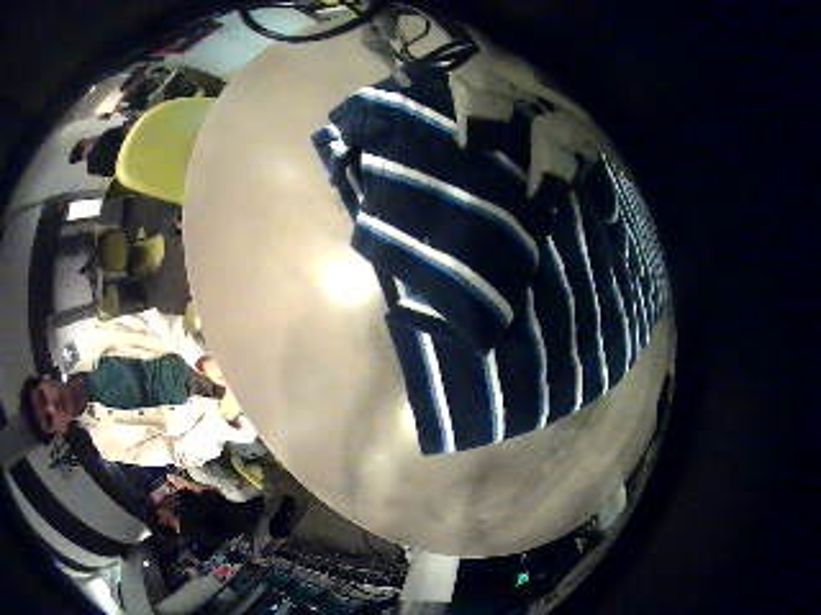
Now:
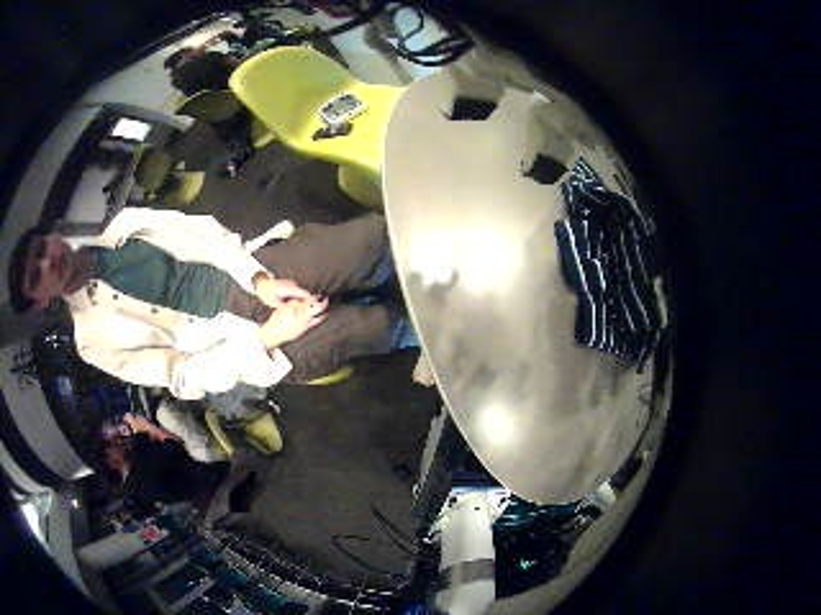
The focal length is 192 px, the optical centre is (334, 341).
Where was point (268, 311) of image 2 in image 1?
[221, 388]
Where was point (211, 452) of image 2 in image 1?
[245, 492]
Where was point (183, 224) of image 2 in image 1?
[137, 328]
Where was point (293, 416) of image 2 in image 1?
hidden
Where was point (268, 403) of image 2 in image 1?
hidden
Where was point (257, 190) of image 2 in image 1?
hidden
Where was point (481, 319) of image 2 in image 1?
[311, 440]
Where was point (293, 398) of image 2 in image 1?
hidden
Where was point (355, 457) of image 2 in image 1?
hidden
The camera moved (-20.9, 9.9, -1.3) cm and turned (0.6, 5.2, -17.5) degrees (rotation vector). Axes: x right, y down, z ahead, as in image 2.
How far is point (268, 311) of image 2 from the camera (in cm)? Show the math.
Match in image 1: (221, 388)
Lens distortion: too large to triangulate
Depth ≈ 45.7 cm
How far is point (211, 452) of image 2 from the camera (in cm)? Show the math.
Match in image 1: (245, 492)
Lens distortion: too large to triangulate
Depth ≈ 83.6 cm
